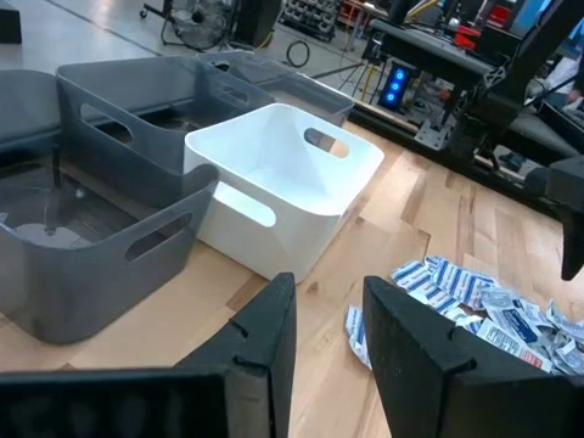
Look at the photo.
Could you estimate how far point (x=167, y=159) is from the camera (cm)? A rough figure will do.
It's about 32 centimeters away.

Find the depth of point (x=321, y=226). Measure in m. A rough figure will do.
Looks like 0.28 meters.

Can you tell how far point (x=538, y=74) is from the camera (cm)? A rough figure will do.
It's 59 centimeters away.

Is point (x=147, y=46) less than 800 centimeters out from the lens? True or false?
true

